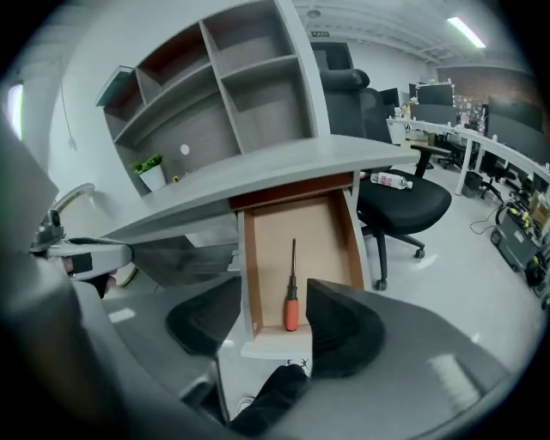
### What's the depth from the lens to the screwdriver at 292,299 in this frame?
Around 20.9 cm

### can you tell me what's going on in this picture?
it's a wide-angle view of an office with a desk and shelves, an open drawer holding a screwdriver, a black chair alongside and more desks in the background.

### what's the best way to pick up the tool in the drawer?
grip it around the thick orange-red handle rather than the thin shaft, and lift it straight up clear of the drawer sides.

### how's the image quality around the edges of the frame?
dark and distorted by the fisheye lens

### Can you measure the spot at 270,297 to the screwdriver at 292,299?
Around 4.7 cm

